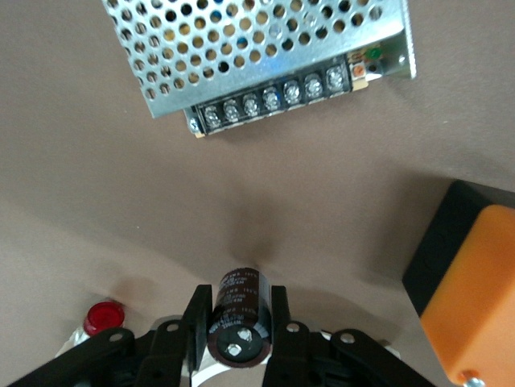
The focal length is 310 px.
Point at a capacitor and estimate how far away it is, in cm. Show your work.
Pixel: (238, 339)
Edge pixels: (238, 367), (241, 269)
Apparent size = sqrt((241 - 238)^2 + (367 - 269)^2) = 98 px
Actual size: about 4.8 cm
Distance from the camera = focal length * actual size / apparent size = 310 * 4.8 / 98 = 15.2 cm
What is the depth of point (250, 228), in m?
0.18
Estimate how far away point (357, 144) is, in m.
0.16
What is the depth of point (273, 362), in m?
0.09
